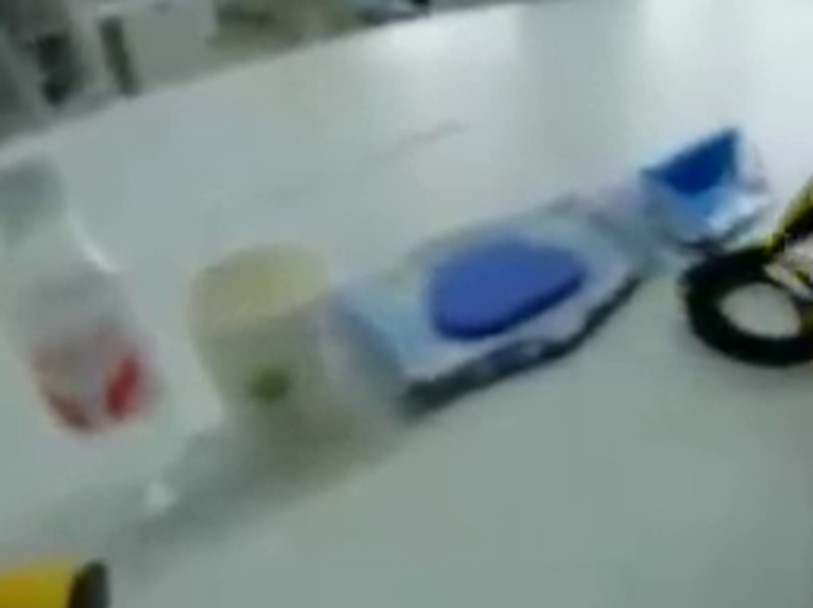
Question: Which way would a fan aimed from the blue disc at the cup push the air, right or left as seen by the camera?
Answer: left

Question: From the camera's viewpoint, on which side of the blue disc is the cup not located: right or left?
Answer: right

